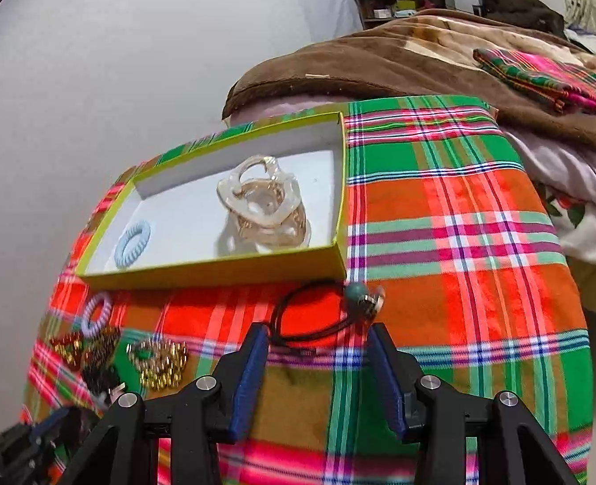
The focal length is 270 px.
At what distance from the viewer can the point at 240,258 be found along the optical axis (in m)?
0.145

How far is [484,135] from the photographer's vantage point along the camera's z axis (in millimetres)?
189

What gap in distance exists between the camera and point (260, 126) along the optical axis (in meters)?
0.326

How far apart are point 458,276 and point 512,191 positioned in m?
0.085

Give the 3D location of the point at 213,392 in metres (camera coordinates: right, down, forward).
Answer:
(-0.026, 0.044, 0.070)

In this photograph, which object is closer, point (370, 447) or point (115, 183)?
point (370, 447)

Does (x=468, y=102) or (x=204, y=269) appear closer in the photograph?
(x=204, y=269)

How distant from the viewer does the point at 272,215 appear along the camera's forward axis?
0.497 ft

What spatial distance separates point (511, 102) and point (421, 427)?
1.602 feet

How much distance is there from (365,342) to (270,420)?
0.064 m

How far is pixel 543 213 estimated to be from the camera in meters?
0.128

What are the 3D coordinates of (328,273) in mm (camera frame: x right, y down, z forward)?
(17, 17, 149)

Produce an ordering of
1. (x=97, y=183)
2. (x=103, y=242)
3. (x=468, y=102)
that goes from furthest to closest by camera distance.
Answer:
1. (x=97, y=183)
2. (x=103, y=242)
3. (x=468, y=102)

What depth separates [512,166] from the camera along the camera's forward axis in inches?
6.17

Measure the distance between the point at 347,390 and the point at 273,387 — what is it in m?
0.039

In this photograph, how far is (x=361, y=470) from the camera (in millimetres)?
87

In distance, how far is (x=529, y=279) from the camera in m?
0.109
